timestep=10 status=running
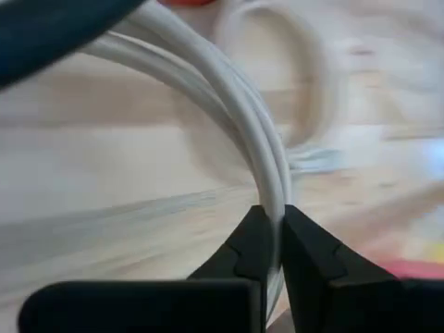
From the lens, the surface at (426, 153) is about 425 millimetres away.
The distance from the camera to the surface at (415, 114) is 407 millimetres.
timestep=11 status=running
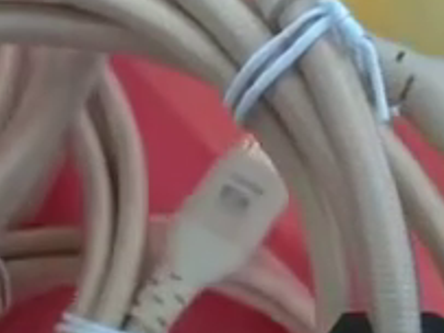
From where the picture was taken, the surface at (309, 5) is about 98 millimetres away.
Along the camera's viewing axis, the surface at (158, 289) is 145 millimetres out.
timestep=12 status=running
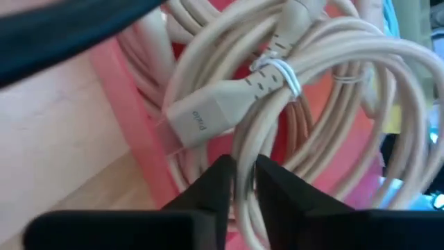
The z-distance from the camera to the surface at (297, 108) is 182 millimetres.
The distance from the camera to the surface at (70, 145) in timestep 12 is 125 millimetres.
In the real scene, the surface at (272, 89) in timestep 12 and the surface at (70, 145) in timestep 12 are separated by 113 millimetres, point to point.
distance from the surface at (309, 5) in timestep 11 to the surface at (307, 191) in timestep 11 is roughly 26 millimetres
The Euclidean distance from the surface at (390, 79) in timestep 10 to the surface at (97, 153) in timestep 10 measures 359 millimetres.
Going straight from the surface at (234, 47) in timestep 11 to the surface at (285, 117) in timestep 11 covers 12 millimetres.
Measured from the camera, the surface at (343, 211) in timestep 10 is 305 millimetres away.
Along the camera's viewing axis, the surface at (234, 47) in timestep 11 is 100 millimetres out.
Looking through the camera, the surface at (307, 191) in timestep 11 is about 104 millimetres away.
